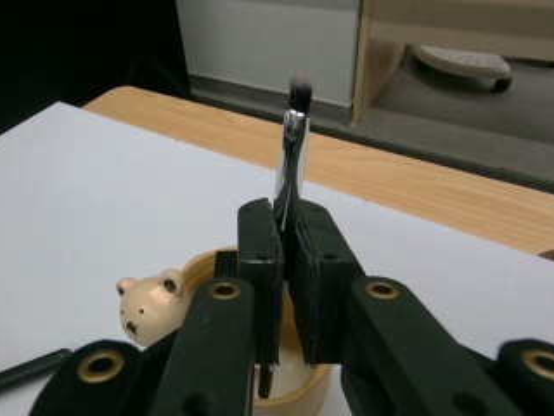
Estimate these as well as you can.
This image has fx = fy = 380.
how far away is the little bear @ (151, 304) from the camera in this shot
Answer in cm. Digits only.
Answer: 13.0
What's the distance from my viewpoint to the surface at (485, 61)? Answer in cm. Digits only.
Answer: 155.8
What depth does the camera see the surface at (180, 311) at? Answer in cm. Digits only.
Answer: 13.3
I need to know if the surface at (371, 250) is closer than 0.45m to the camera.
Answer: yes
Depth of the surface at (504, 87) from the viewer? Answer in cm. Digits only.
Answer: 157.8
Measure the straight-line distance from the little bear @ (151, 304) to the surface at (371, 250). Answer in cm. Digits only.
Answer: 18.1
